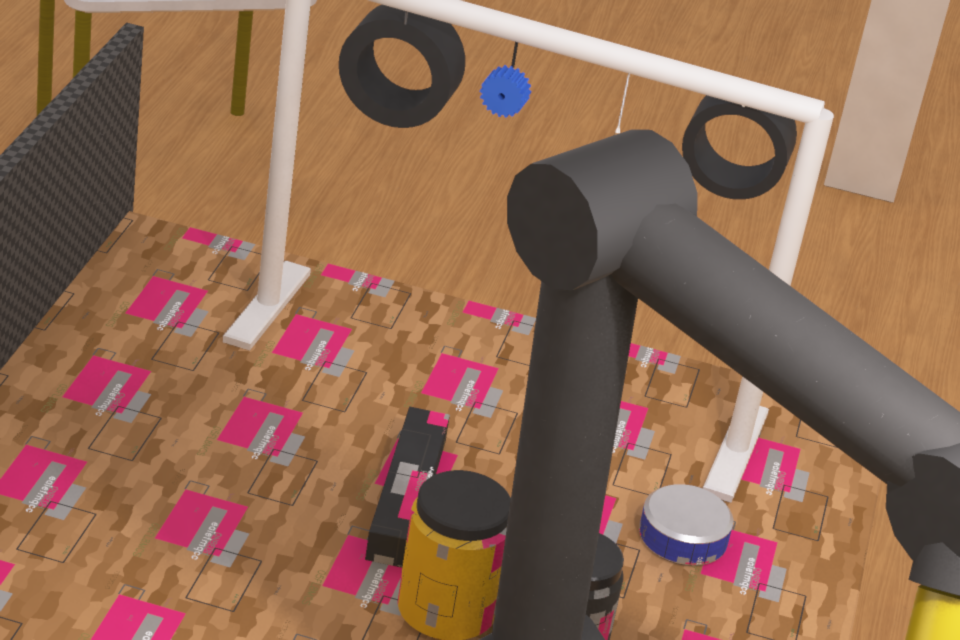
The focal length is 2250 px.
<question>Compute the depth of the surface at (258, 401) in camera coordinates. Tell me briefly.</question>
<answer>Depth: 2.22 metres.</answer>
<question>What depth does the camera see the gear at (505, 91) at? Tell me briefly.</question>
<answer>Looks like 2.10 metres.</answer>
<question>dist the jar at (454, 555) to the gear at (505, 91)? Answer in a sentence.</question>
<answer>That's roughly 0.46 metres.</answer>
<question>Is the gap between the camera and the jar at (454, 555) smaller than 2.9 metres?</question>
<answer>yes</answer>
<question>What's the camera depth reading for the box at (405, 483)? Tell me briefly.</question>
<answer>Close to 2.08 metres.</answer>
